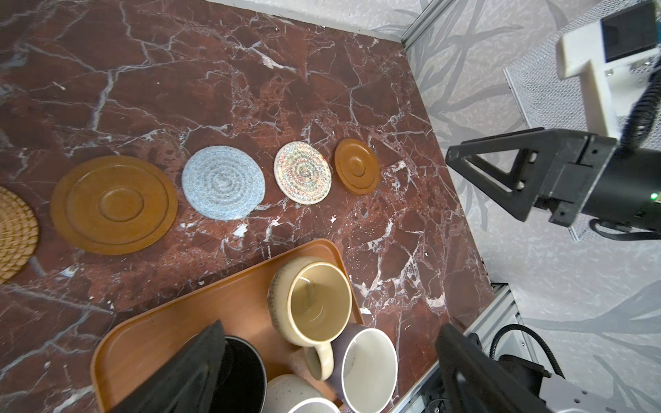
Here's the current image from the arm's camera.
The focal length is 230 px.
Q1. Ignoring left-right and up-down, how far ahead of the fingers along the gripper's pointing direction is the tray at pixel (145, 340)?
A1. 10.6 cm

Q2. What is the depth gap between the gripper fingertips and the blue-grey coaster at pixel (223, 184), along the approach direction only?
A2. 24.9 cm

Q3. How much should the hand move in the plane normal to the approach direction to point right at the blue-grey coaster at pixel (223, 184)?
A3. 14.7 cm to the left, 3.5 cm down

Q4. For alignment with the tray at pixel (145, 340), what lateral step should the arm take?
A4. 20.0 cm to the left

